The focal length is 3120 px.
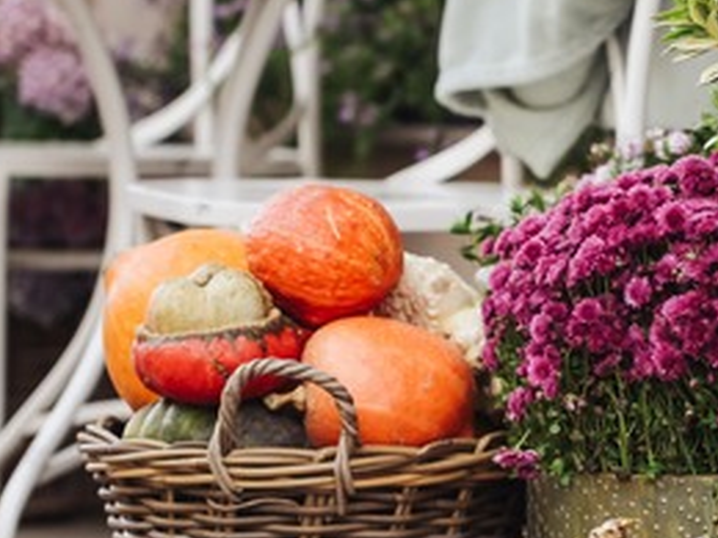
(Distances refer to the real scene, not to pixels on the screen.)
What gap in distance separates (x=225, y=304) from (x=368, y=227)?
0.21 metres

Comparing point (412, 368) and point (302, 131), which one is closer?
point (412, 368)

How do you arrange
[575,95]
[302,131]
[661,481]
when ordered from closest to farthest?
[661,481] < [575,95] < [302,131]

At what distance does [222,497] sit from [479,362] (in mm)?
380

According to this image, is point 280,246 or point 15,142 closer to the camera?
point 280,246

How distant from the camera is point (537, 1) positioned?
432 cm

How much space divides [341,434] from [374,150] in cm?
226

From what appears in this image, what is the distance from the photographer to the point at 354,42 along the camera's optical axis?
5729 millimetres

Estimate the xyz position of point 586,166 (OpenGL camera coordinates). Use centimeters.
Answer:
(33, 15, -454)

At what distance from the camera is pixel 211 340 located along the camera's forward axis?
12.0 feet

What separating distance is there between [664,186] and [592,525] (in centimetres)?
40

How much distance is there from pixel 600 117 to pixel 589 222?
0.94 meters

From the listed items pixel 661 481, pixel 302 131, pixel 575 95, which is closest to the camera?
pixel 661 481

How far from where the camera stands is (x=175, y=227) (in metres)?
4.86

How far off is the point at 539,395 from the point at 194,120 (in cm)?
241

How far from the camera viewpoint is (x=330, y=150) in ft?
18.9

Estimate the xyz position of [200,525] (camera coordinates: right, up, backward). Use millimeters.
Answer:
(-182, -295, -3624)

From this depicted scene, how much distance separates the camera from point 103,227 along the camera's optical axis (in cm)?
561

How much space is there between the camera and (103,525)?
18.8 ft

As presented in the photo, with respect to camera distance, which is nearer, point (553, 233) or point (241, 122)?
point (553, 233)

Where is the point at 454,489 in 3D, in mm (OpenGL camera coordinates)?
(111, -258, -3651)

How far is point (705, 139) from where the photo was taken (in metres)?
3.96

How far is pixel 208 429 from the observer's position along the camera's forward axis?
3.66 meters
